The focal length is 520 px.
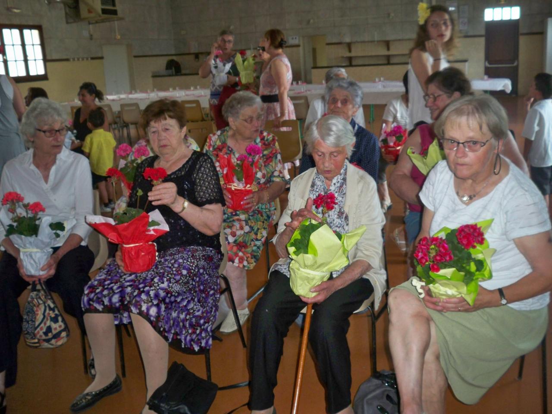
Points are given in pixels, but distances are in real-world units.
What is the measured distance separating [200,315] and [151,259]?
0.33 m

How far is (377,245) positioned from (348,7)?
1607cm

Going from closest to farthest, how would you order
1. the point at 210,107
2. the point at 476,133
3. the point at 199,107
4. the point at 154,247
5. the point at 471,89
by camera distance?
the point at 476,133 < the point at 154,247 < the point at 471,89 < the point at 210,107 < the point at 199,107

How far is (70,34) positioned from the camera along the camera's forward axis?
1516 centimetres

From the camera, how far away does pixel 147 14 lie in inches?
698

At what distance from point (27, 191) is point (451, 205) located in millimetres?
2199

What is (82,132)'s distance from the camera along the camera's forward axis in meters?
6.21

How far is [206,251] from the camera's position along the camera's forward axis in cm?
255

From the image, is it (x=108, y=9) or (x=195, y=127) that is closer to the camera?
(x=195, y=127)

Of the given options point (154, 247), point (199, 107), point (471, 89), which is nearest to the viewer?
point (154, 247)

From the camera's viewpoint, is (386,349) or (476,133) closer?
(476,133)

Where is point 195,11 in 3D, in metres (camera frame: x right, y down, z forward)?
(-2.86, -6.93, 18.47)

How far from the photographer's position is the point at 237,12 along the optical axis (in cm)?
1797

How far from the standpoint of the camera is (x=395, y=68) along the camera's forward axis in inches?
576

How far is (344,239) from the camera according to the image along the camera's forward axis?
2.01 metres

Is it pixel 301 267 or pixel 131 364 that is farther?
pixel 131 364

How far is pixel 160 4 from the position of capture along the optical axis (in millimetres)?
18312

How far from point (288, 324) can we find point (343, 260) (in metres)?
0.47

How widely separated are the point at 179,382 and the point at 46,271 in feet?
3.17

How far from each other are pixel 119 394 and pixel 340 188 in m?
1.50

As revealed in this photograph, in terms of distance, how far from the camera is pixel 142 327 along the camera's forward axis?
224 centimetres

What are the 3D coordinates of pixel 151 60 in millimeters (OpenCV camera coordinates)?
(-4219, -4947, 17578)

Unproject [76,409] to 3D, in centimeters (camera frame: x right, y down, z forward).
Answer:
(-93, 95, 243)
